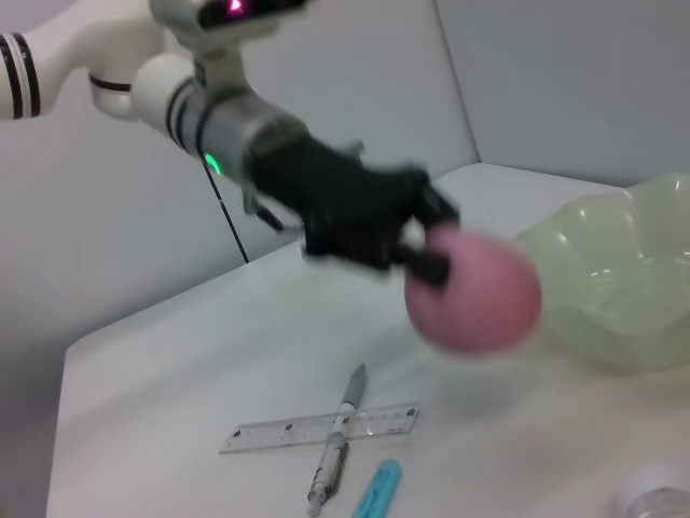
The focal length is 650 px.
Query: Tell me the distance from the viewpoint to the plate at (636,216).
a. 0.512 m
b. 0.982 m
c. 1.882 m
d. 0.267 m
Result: a
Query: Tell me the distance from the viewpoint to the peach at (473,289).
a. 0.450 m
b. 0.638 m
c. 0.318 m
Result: c
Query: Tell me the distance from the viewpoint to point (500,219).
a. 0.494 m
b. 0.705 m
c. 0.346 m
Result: b
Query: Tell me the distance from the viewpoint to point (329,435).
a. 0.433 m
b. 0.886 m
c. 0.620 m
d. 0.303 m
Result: a
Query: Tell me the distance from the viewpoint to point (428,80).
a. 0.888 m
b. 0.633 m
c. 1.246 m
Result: a
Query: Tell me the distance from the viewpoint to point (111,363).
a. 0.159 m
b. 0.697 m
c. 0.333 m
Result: b
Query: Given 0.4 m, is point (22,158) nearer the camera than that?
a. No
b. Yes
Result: a
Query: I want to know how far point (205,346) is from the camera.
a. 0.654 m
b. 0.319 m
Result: a
